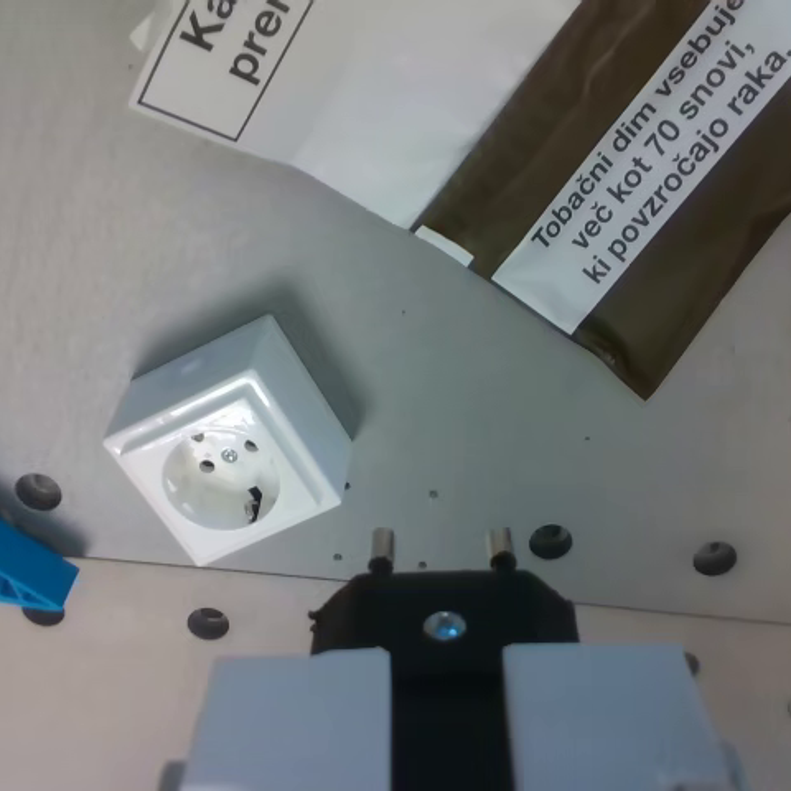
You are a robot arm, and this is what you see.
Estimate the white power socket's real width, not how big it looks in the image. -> 74 mm
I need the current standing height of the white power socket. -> 53 mm
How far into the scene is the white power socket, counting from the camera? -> 362 mm
